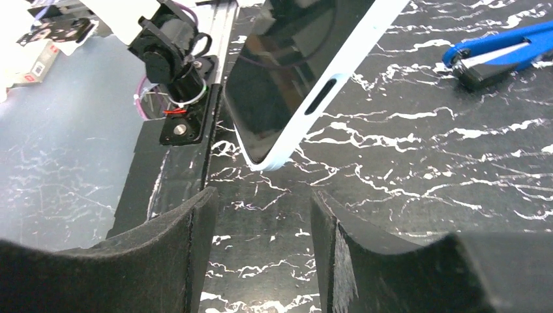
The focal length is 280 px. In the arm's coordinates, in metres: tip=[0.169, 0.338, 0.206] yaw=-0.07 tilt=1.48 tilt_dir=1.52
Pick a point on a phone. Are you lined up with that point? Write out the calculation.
Phone: pixel (312, 39)
Going straight down, the gripper lands at: (300, 274)
Offset right in the image ≈ 0.034 m
Offset up in the image ≈ 0.034 m
Image right, in the arm's axes = (cos(yaw), sin(yaw)) = (cos(-0.07), sin(-0.07)) = (0.998, -0.070)
Image up, in the arm's axes = (-sin(yaw), cos(yaw)) = (0.070, 0.998)
Move = offset right × image right + offset up × image up = 0.034 × (0.998, -0.070) + 0.034 × (0.070, 0.998) = (0.036, 0.032) m
Goal = tip + move = (0.169, 0.338) + (0.036, 0.032) = (0.205, 0.370) m
Length of the move = √(0.036² + 0.032²) = 0.048 m
Lined up (within 0.02 m)? 0.048 ≥ 0.02, so no
